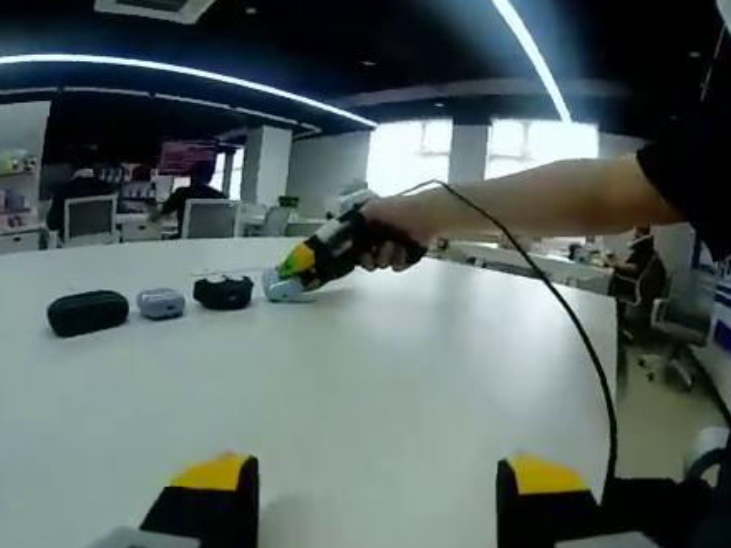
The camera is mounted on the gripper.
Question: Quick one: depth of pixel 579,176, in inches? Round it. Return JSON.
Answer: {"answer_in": 13}

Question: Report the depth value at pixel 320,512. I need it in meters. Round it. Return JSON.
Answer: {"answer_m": 0.12}

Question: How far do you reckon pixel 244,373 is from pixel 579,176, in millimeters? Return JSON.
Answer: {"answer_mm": 398}

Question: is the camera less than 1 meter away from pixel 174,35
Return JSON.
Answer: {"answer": false}

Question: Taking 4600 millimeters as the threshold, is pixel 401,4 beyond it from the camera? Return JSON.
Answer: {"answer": false}

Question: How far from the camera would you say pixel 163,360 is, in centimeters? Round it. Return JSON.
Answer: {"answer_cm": 23}

